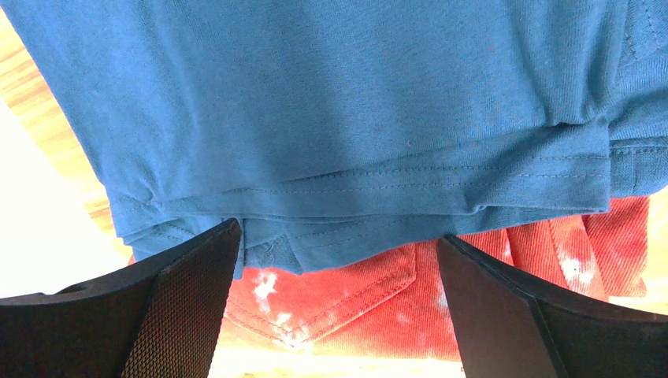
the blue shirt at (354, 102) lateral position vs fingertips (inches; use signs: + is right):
0.2
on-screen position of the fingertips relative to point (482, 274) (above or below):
above
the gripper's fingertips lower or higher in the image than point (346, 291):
higher
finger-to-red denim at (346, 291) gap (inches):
1.2
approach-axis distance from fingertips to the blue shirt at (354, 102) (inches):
0.7
